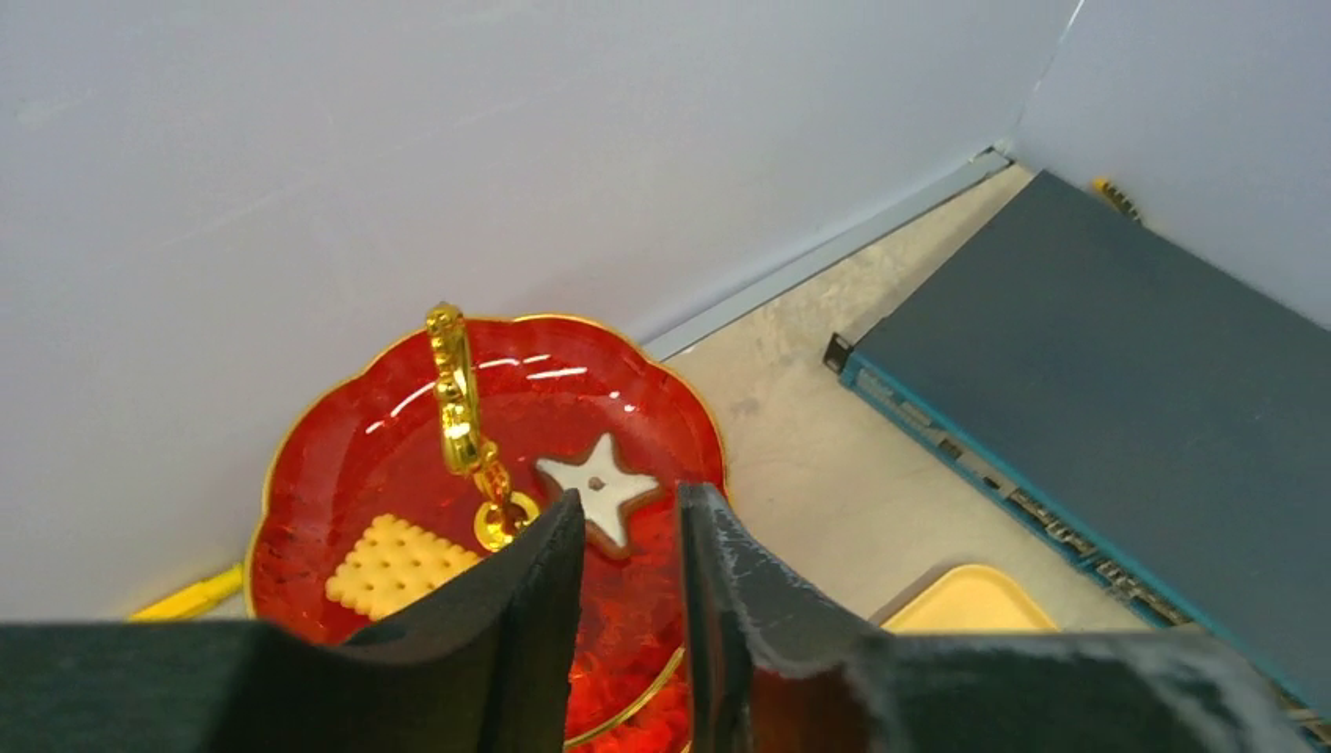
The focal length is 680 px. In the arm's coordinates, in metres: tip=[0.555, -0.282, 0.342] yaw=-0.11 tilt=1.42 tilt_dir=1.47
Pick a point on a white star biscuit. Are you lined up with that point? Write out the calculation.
White star biscuit: at (617, 490)
Going straight down, the gripper lands at: (650, 604)
Error right in the image: about -0.013 m
Error up in the image: about 0.042 m
Image right, in the arm's axes = (cos(yaw), sin(yaw)) = (cos(-0.11), sin(-0.11)) = (0.994, -0.110)
Image up, in the arm's axes = (-sin(yaw), cos(yaw)) = (0.110, 0.994)
Move = error right * image right + error up * image up = -0.013 * (0.994, -0.110) + 0.042 * (0.110, 0.994) = (-0.008, 0.043) m
Target = tip + move = (0.555, -0.282) + (-0.008, 0.043) = (0.547, -0.239) m
Length of the move = sqrt((-0.008)^2 + 0.043^2) = 0.044 m
Lined up (within 0.02 m)? 0.044 >= 0.02, so no
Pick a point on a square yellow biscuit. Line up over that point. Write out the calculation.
Square yellow biscuit: at (399, 563)
Going straight down, the gripper lands at: (650, 604)
Error right in the image: about -0.086 m
Error up in the image: about 0.014 m
Image right, in the arm's axes = (cos(yaw), sin(yaw)) = (cos(-0.11), sin(-0.11)) = (0.994, -0.110)
Image up, in the arm's axes = (-sin(yaw), cos(yaw)) = (0.110, 0.994)
Move = error right * image right + error up * image up = -0.086 * (0.994, -0.110) + 0.014 * (0.110, 0.994) = (-0.084, 0.023) m
Target = tip + move = (0.555, -0.282) + (-0.084, 0.023) = (0.471, -0.259) m
Length of the move = sqrt((-0.084)^2 + 0.023^2) = 0.087 m
Lined up before the move (within 0.02 m)? 0.087 >= 0.02, so no
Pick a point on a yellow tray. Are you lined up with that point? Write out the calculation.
Yellow tray: at (972, 603)
Going straight down, the gripper lands at: (650, 604)
Error right in the image: about 0.208 m
Error up in the image: about 0.066 m
Image right, in the arm's axes = (cos(yaw), sin(yaw)) = (cos(-0.11), sin(-0.11)) = (0.994, -0.110)
Image up, in the arm's axes = (-sin(yaw), cos(yaw)) = (0.110, 0.994)
Move = error right * image right + error up * image up = 0.208 * (0.994, -0.110) + 0.066 * (0.110, 0.994) = (0.214, 0.043) m
Target = tip + move = (0.555, -0.282) + (0.214, 0.043) = (0.769, -0.239) m
Length of the move = sqrt(0.214^2 + 0.043^2) = 0.218 m
Lined up (within 0.02 m)? 0.218 >= 0.02, so no
